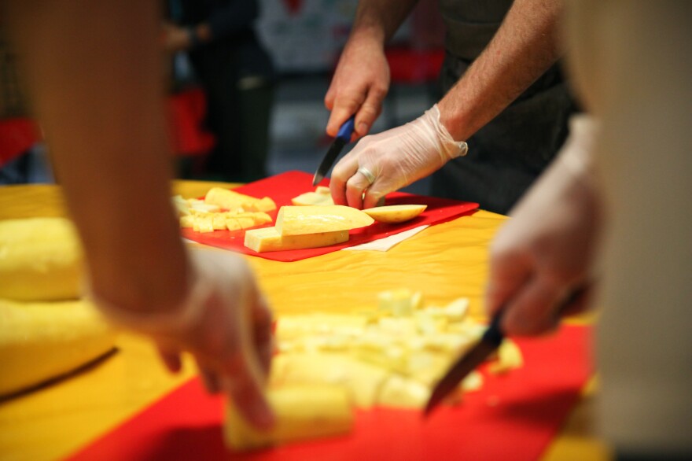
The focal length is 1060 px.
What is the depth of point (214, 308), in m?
0.662
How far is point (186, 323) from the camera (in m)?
0.644
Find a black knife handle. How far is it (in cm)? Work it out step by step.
Position in the image: (497, 319)
Edge pixels: (483, 336), (590, 284)
Apparent size = √((590 - 483)² + (336 - 284)²) = 119 px
True size ≈ 8.5 cm
Distance from the camera = focal length · true size / apparent size = 1060 · 8.5 / 119 = 75.7 cm
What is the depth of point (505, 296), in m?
0.745
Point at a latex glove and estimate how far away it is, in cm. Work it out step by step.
Position in the image: (549, 241)
Edge pixels: (516, 334), (591, 120)
Apparent size = √((591 - 516)² + (334 - 120)²) = 227 px
True size ≈ 14.8 cm
Distance from the camera = focal length · true size / apparent size = 1060 · 14.8 / 227 = 69.1 cm
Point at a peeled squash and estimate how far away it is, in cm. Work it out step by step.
Position in the image: (294, 418)
Edge pixels: (223, 435), (349, 403)
Apparent size = √((349 - 223)² + (435 - 403)²) = 130 px
True size ≈ 9.0 cm
Distance from the camera = focal length · true size / apparent size = 1060 · 9.0 / 130 = 73.4 cm
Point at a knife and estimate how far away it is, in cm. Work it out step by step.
Position in the image: (483, 354)
Edge pixels: (423, 411), (588, 283)
Apparent size = √((588 - 423)² + (411 - 283)²) = 209 px
True size ≈ 15.0 cm
Distance from the camera = focal length · true size / apparent size = 1060 · 15.0 / 209 = 76.1 cm
